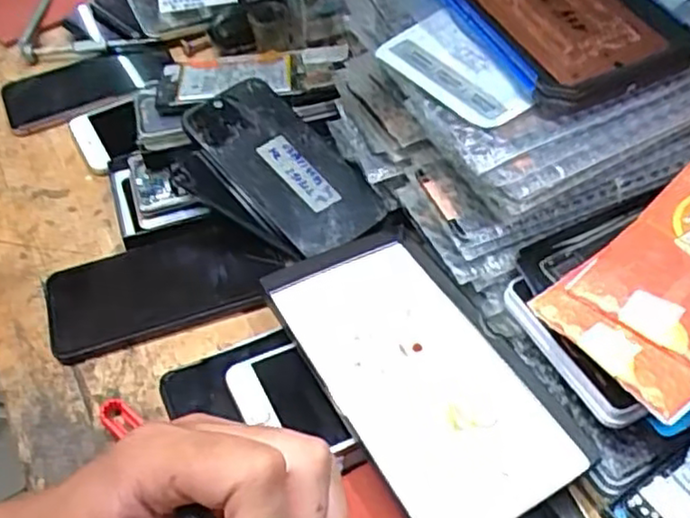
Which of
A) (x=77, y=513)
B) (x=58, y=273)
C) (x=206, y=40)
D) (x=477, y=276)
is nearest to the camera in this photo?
(x=77, y=513)

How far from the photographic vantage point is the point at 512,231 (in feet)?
1.375

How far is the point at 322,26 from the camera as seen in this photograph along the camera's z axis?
61.1 cm

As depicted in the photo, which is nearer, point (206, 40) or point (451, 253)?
point (451, 253)

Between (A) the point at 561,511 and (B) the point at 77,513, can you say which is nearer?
(B) the point at 77,513

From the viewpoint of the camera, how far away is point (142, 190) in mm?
530

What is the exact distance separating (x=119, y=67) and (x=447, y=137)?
354 mm

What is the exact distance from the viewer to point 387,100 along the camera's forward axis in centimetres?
46.9

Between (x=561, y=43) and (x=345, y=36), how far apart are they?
0.268 meters

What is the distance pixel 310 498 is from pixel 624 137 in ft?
0.875

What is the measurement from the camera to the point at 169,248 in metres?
0.506

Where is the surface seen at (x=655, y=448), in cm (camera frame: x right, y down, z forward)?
(16.8, 10.3, 39.0)

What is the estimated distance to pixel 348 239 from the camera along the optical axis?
0.485 metres

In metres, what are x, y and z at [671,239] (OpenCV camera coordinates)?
(0.168, -0.010, 0.370)

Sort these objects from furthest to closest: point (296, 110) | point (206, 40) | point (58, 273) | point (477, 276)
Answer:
1. point (206, 40)
2. point (296, 110)
3. point (58, 273)
4. point (477, 276)

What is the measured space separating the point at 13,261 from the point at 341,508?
0.356 m

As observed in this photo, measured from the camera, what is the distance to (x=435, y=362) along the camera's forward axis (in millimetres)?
436

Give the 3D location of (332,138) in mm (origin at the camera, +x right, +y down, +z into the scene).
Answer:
(-10, -92, 544)

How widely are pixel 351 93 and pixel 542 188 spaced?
0.565ft

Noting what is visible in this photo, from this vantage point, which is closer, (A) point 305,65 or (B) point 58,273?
(B) point 58,273

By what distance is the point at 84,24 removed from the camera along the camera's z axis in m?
0.684

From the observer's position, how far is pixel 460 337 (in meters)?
0.446

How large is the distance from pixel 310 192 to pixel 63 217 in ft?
0.636
